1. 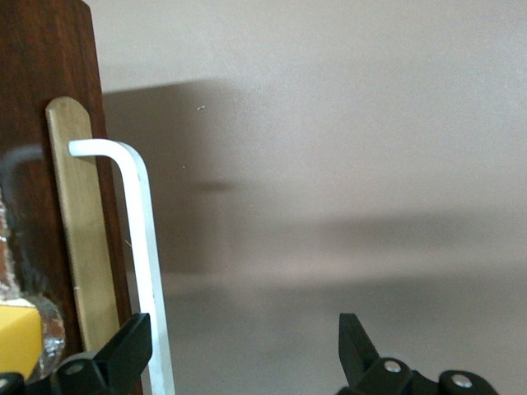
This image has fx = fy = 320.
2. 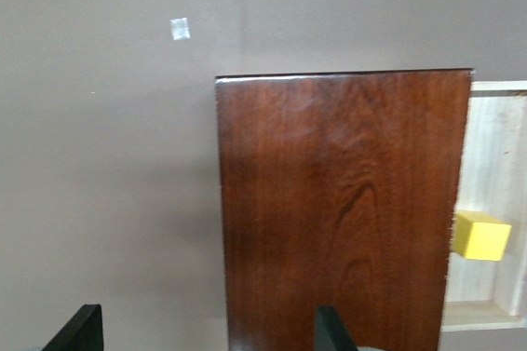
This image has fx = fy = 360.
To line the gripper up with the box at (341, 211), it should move 13 centimeters to the right and 1 centimeter up.
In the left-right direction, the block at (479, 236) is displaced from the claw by 31 centimeters to the right.
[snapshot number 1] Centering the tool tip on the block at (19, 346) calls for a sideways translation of 9 centimeters to the left.
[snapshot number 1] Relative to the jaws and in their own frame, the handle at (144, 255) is 4 centimeters to the left, 4 centimeters up and 2 centimeters back.
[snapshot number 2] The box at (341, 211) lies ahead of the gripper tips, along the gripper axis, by 23 centimeters.
